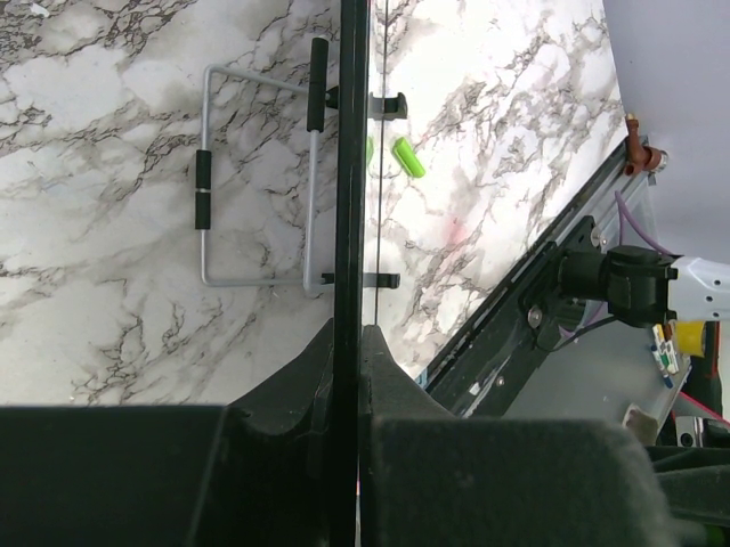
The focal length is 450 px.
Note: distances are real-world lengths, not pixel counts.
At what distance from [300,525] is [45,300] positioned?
0.878ft

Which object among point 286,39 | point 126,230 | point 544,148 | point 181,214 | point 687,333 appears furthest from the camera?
point 687,333

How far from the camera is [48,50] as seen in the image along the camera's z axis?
0.252 meters

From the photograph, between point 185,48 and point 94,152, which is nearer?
point 94,152

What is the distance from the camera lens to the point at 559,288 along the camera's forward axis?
60.2cm

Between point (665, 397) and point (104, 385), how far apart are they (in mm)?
1033

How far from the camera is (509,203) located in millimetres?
532

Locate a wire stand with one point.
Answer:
(257, 194)

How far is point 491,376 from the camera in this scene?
1.788 feet

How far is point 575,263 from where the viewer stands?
581mm

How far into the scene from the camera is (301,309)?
0.372 metres

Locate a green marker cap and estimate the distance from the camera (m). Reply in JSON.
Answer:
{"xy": [407, 155], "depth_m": 0.413}

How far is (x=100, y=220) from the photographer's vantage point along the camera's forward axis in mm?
277

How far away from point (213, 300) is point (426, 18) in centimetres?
32.7

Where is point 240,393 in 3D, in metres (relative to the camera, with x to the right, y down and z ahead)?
(-0.099, 0.089, 0.346)

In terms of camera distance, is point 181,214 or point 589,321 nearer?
point 181,214

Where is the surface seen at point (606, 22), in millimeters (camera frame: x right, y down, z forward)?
(341, -367, 632)

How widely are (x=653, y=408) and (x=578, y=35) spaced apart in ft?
2.351

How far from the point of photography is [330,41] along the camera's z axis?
360 mm
